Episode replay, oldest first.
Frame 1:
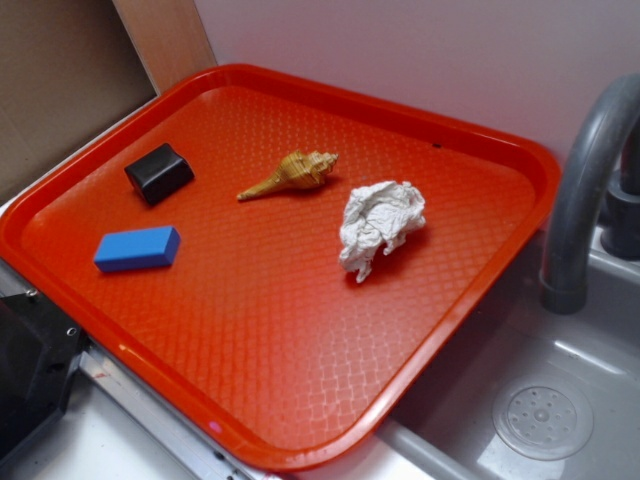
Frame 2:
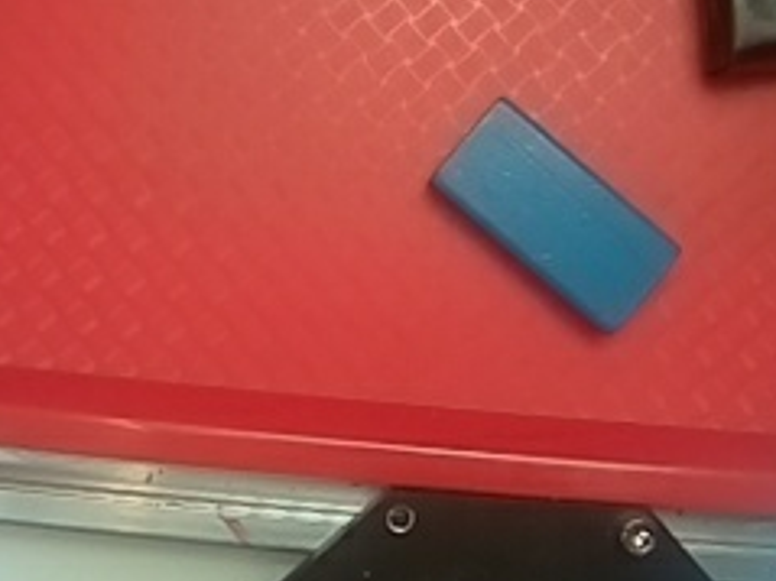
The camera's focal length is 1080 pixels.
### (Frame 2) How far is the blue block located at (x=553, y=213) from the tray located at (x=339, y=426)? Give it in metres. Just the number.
0.081

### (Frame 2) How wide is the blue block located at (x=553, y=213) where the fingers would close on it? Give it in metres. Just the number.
0.031

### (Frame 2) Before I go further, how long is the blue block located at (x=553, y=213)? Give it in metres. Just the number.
0.064

